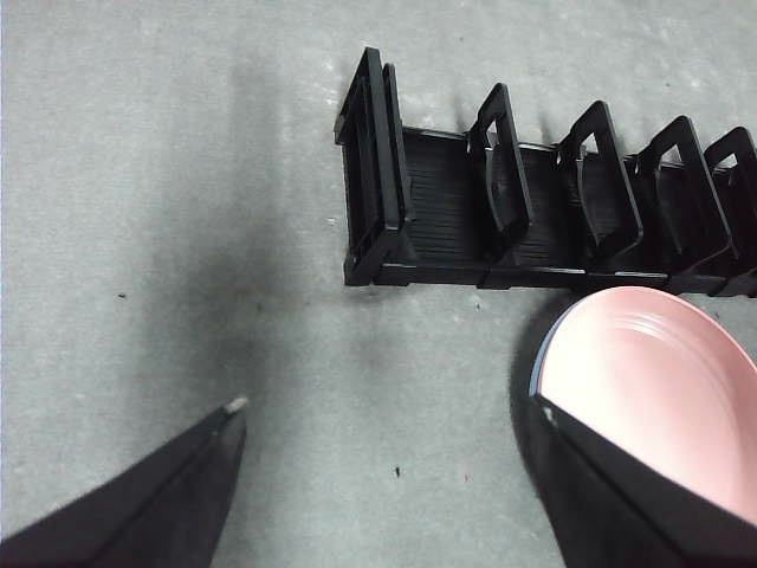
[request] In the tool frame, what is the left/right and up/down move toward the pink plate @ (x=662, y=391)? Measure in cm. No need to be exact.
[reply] 19 cm to the right, 13 cm down
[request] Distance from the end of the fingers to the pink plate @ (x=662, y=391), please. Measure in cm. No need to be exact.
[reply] 32 cm
